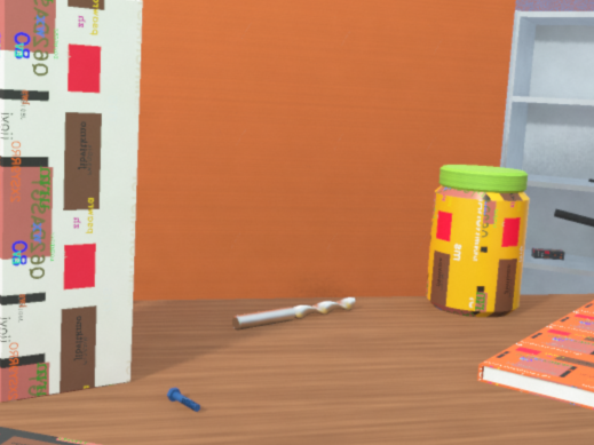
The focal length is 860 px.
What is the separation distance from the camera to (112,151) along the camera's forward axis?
1.410ft

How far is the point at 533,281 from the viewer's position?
8.272ft

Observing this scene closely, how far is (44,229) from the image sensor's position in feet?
1.359

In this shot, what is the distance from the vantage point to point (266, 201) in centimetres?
97.6

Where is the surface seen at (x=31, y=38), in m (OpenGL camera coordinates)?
(-0.124, 0.086, -0.396)

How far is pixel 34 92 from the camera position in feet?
1.316

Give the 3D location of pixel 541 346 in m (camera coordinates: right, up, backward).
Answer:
(0.152, -0.077, -0.541)

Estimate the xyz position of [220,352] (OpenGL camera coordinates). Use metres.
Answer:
(-0.046, -0.079, -0.518)

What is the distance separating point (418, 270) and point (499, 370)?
1.832 feet

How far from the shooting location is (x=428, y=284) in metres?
0.669

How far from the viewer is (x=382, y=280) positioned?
3.401 ft

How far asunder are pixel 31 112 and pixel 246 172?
0.566 m

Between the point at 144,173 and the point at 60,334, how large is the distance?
20.24 inches

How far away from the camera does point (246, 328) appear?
1.885ft

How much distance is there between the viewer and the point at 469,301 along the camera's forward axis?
0.639m
